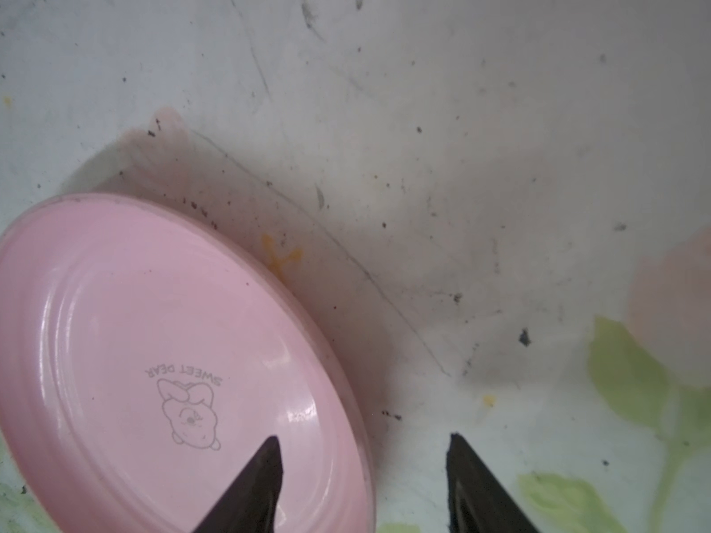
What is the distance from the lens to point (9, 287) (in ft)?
0.455

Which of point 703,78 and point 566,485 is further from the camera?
point 566,485

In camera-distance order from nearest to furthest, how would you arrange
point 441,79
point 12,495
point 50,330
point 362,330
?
point 441,79 → point 362,330 → point 50,330 → point 12,495

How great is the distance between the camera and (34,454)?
0.531 ft

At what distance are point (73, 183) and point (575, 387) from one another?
225mm

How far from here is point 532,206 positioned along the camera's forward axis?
0.092m

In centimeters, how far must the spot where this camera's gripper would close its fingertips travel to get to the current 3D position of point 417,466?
4.6

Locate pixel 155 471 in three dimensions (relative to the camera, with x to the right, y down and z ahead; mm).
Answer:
(-108, 103, 159)

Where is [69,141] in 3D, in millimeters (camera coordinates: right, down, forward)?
(-128, -52, 141)

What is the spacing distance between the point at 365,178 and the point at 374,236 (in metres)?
0.019

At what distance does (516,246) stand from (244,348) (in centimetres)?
10.9

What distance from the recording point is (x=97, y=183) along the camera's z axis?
0.141 metres

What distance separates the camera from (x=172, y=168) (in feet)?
0.420

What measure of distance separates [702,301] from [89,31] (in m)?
0.232

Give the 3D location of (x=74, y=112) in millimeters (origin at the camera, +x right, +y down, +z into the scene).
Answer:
(-121, -62, 137)

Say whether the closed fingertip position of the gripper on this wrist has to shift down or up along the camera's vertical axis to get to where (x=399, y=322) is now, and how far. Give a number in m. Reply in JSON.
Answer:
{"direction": "up", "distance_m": 0.035}

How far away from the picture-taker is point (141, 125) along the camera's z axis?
128 mm

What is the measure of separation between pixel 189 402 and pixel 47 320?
8.2 centimetres

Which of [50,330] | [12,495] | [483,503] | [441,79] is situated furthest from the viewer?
[12,495]

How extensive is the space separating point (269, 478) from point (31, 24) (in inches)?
7.58

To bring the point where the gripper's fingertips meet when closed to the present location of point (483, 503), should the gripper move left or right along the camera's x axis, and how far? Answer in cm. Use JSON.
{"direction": "right", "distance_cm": 2.6}

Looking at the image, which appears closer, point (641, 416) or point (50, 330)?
point (641, 416)

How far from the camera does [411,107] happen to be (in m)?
0.097

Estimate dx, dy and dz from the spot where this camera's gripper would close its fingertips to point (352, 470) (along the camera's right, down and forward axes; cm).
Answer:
(-0.3, 2.5, 2.9)

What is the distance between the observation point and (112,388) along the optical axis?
154 mm

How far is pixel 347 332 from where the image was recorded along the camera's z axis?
11.9 centimetres
